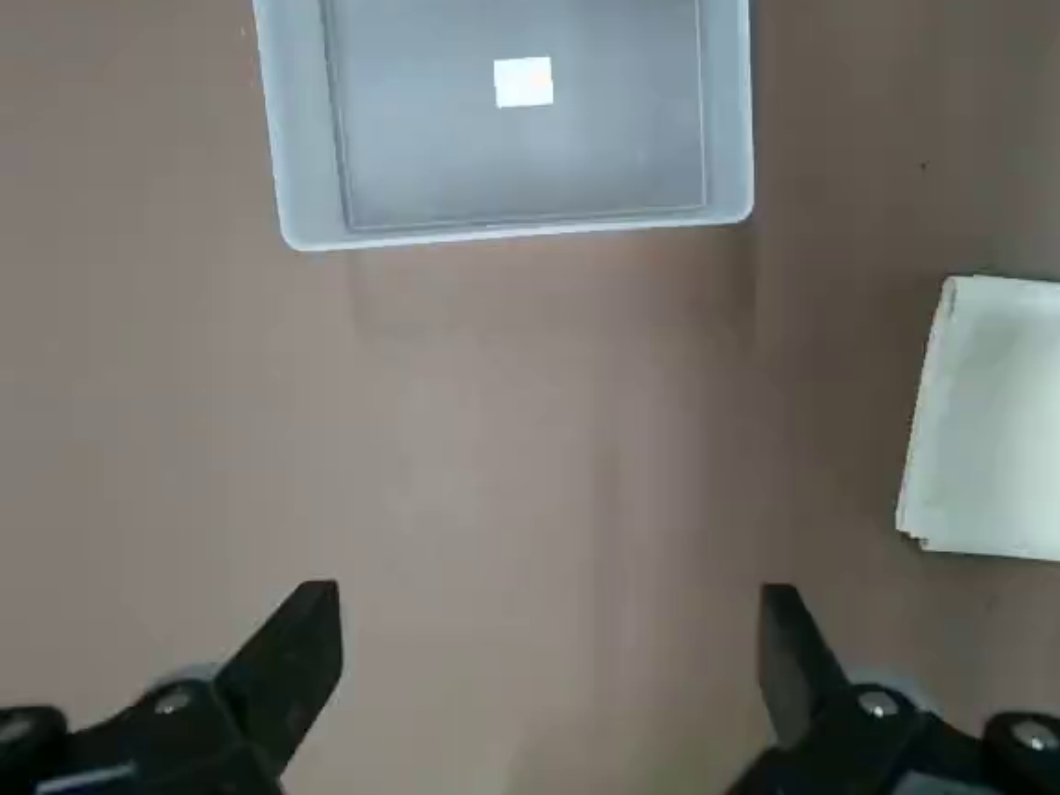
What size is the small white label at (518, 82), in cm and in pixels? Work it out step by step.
Actual size ≈ 4.5 cm
Edge pixels: (494, 84), (551, 80)
Apparent size = √((551 - 494)² + (84 - 80)²) = 57 px
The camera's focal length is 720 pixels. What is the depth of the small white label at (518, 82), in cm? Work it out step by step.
Distance = focal length · actual size / apparent size = 720 · 4.5 / 57 = 56.8 cm
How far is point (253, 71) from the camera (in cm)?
56.0
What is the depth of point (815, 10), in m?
0.560
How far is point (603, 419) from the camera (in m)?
0.609
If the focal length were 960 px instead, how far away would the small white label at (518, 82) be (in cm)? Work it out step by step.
Distance = focal length · actual size / apparent size = 960 · 4.5 / 57 = 75.8 cm
